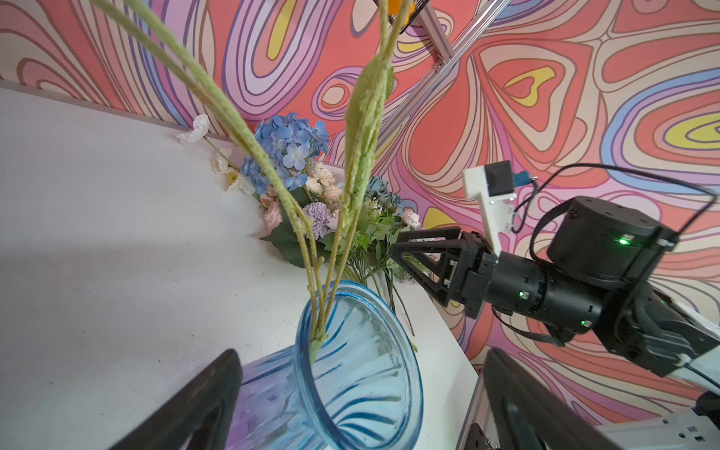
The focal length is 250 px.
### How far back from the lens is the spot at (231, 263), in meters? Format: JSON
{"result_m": 0.377}

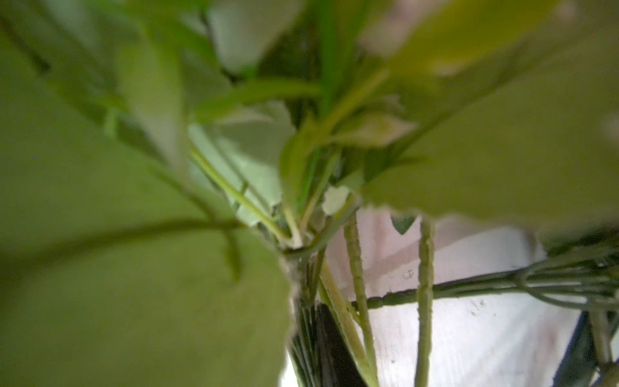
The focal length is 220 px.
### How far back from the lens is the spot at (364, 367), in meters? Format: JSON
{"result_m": 0.116}

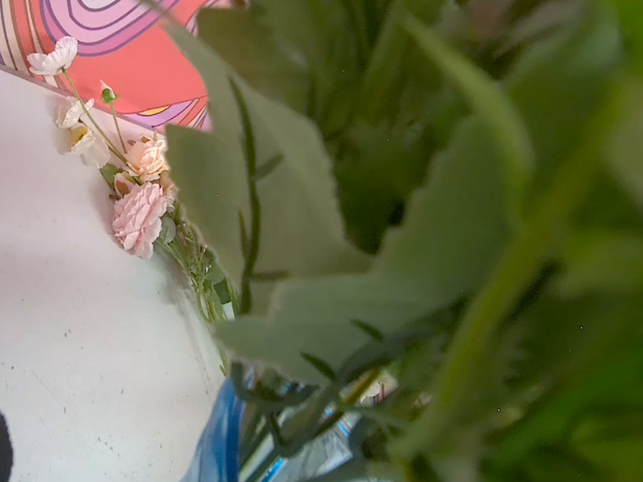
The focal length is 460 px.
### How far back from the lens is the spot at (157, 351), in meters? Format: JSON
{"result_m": 0.412}

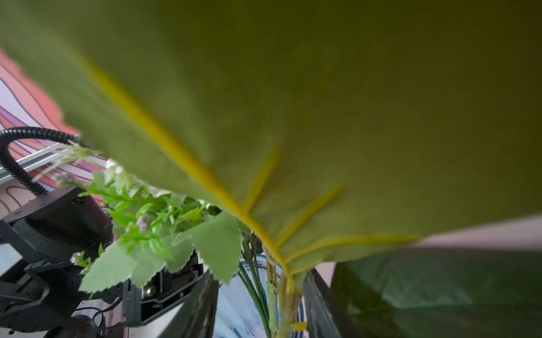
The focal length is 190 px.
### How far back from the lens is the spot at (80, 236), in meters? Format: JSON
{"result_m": 0.187}

